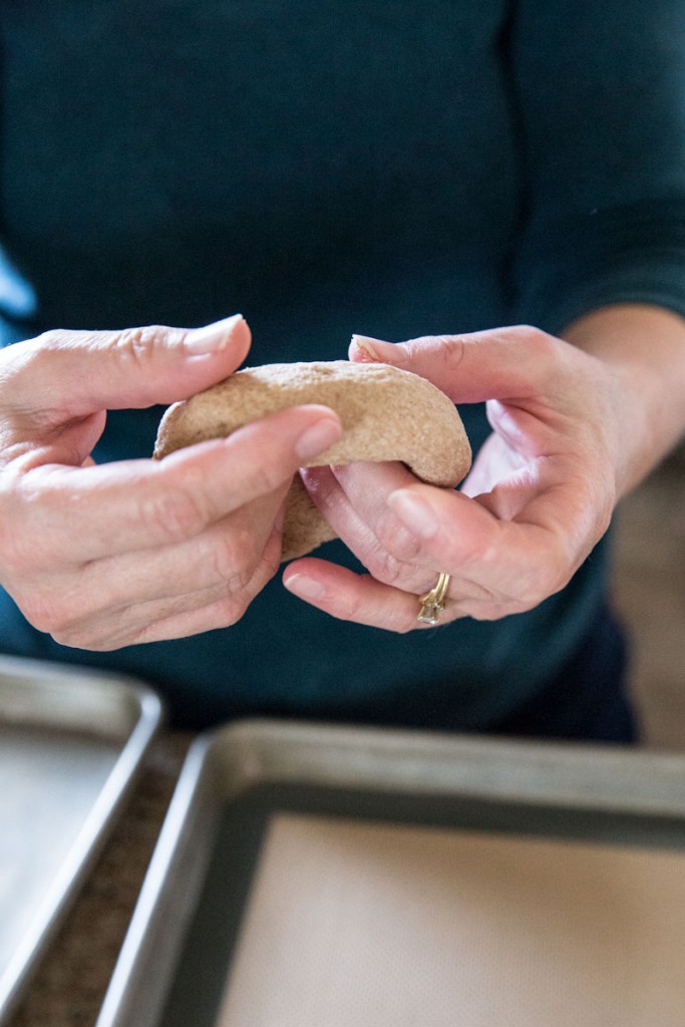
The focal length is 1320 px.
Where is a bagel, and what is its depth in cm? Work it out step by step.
Pixel: (360, 413)
Endpoints: (163, 416), (465, 434)
Size in the image = √((465 − 163)² + (434 − 416)²) = 303 px
Physical size ≈ 9.5 cm
Distance from the camera = focal length × physical size / size in the image = 1320 × 9.5 / 303 = 41.4 cm
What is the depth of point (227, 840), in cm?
55.2
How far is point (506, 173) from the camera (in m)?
0.541
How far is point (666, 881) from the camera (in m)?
0.521
